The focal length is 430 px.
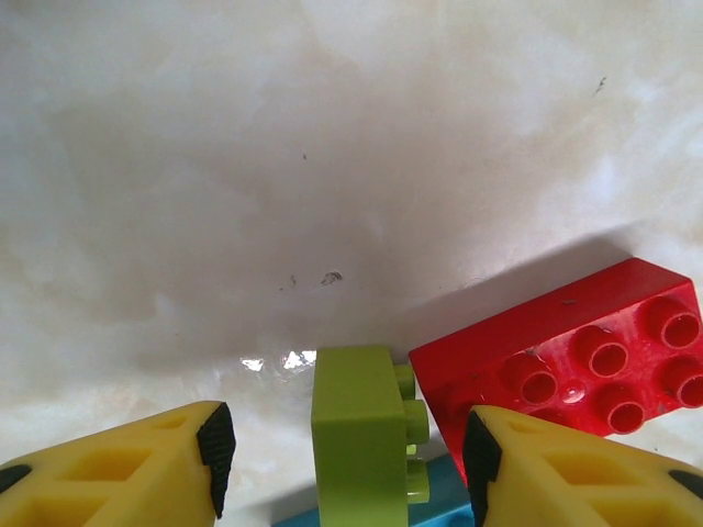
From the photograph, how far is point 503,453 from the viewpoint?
73 millimetres

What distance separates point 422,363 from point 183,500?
0.062 m

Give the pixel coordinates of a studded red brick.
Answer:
(571, 362)

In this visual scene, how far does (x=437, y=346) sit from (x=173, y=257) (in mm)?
71

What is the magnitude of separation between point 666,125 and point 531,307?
0.053m

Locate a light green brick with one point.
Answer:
[354, 434]

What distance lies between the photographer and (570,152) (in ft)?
0.337

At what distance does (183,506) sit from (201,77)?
8.6 centimetres

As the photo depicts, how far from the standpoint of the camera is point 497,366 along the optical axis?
0.098 m

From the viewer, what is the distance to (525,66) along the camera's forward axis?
0.319 feet

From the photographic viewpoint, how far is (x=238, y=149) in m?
0.101

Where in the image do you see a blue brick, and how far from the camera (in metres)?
[445, 503], 0.111 metres

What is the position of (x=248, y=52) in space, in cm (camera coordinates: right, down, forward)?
(-2.1, -4.8, 9.5)

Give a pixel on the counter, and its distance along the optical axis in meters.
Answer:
(330, 165), 0.103 meters

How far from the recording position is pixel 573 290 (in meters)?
0.109

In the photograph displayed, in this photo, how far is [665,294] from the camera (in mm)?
94

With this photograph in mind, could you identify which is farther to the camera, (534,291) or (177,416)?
(534,291)

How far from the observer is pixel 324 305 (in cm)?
11.2

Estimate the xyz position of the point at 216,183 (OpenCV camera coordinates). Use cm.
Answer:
(-3.0, -2.0, 10.3)

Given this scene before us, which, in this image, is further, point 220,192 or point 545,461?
point 220,192

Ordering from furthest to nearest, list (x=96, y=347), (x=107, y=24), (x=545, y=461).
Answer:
(x=96, y=347) → (x=107, y=24) → (x=545, y=461)
